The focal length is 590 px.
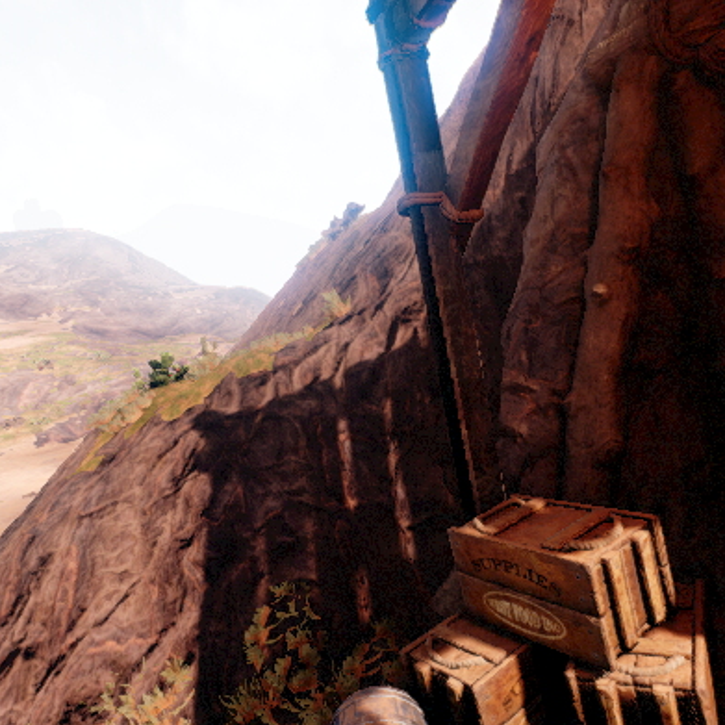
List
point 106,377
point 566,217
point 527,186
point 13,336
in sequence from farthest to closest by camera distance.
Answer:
point 13,336 > point 106,377 > point 527,186 > point 566,217

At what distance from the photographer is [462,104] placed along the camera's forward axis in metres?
11.4

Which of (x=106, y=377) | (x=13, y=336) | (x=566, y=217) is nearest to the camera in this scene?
(x=566, y=217)

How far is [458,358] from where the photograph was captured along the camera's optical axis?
4.01m

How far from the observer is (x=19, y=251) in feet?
235

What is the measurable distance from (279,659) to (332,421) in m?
2.32

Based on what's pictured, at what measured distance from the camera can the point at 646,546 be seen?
129 inches

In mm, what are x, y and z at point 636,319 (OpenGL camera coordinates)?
(1996, 310, -4350)

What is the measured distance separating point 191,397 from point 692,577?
5.06m

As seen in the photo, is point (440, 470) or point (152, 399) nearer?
point (440, 470)

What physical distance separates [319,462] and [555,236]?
3002mm

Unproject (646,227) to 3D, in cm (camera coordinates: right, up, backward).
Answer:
(209, 100, -441)

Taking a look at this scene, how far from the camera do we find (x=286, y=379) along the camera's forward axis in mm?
6512

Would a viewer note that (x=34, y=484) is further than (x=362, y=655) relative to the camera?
Yes

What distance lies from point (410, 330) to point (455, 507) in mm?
2126

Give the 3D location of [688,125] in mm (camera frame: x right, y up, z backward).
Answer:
(2574, 1873, -4724)

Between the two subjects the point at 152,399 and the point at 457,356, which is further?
the point at 152,399

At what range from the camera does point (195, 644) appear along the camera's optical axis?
4.75m

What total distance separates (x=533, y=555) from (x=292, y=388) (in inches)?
143

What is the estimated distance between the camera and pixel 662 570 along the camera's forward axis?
133 inches

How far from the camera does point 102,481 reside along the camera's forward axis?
6.02 m

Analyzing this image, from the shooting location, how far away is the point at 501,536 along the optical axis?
3.64 m

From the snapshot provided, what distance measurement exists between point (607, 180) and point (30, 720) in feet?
19.7
